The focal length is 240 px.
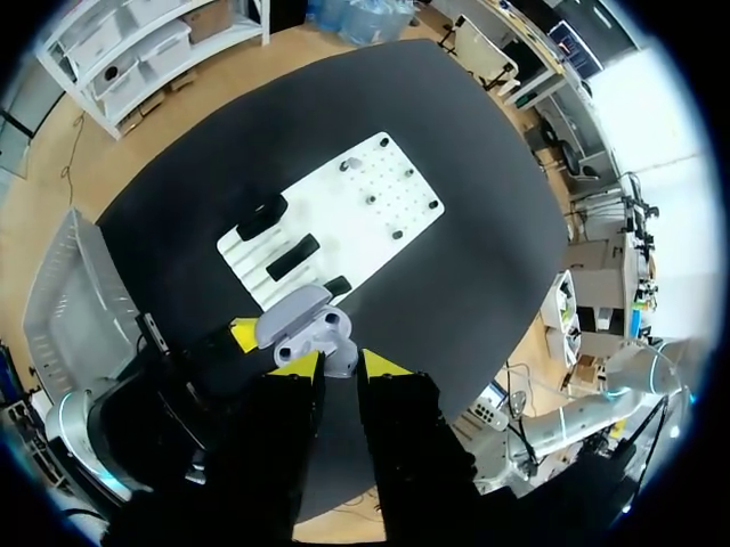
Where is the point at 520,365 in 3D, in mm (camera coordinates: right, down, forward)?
(1261, 737, 1343)

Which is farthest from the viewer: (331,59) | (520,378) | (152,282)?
(520,378)

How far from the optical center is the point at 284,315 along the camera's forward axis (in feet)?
0.393

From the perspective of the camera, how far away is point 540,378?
1407 millimetres

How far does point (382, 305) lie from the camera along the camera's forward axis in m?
0.327

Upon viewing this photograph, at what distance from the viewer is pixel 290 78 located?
0.310m

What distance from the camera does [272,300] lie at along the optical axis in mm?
286

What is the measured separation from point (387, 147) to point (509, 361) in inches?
65.38

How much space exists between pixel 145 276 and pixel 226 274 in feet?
0.441

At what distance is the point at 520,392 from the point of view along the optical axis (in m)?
1.346

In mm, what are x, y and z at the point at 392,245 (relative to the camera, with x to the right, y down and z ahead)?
(59, -28, 326)

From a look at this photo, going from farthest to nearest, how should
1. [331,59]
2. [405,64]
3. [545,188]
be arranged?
[545,188]
[405,64]
[331,59]

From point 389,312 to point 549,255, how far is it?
1.430 ft

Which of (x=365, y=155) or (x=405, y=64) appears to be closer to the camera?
(x=365, y=155)

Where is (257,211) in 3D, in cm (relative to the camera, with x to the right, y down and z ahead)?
(-11.0, -6.4, 26.7)

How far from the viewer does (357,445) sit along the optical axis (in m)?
0.307

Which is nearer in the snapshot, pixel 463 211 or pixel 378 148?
pixel 378 148

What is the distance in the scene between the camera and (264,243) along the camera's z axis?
28.7 centimetres

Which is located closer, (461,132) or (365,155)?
(365,155)

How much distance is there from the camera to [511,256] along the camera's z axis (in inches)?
15.44

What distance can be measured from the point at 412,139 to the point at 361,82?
0.144m

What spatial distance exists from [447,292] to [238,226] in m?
0.309

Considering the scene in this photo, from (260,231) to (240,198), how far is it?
6.7 centimetres
